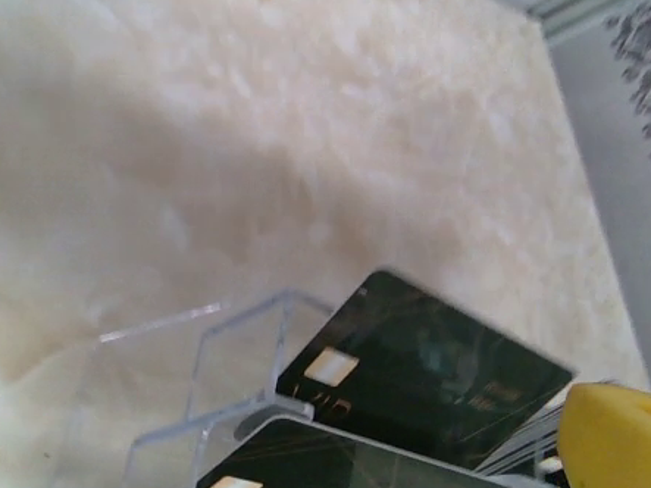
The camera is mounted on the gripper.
the black VIP card at column 304, row 482 forward offset from the jaw tips along the tool axis: 2.2 cm
Up or down in image to aim the jaws at the black VIP card at column 304, row 482: down
lateral move to align with the black VIP card at column 304, row 482: 0.8 cm to the right
